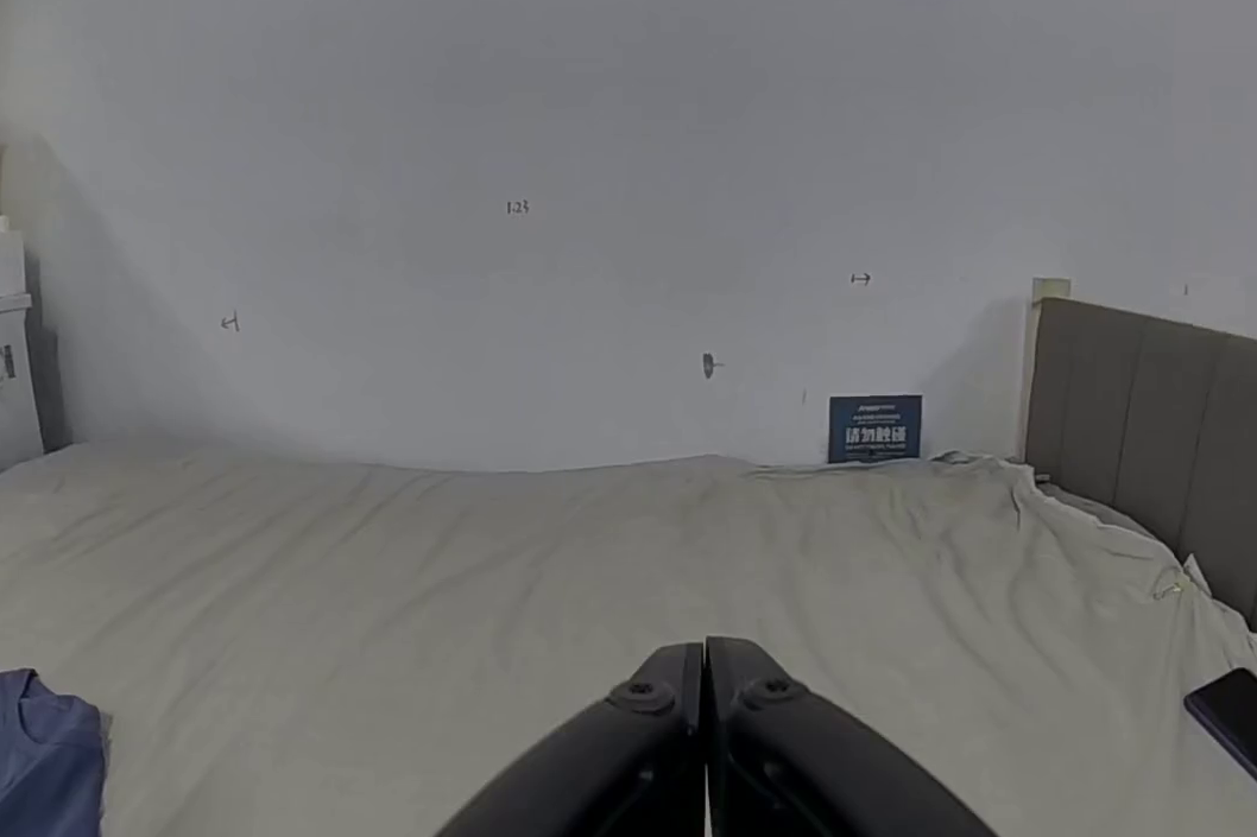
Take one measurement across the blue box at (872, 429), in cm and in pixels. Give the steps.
True size: about 17.6 cm
Edges: (829, 429), (920, 429)
Apparent size = 920 - 829 = 91 px
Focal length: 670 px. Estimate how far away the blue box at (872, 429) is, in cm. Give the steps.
Distance from the camera = focal length * true size / apparent size = 670 * 17.6 / 91 = 129.6 cm
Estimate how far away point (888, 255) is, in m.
1.19
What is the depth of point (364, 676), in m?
0.53
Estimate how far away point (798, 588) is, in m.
0.74
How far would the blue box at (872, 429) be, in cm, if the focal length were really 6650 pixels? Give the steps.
Distance from the camera = focal length * true size / apparent size = 6650 * 17.6 / 91 = 1286.2 cm
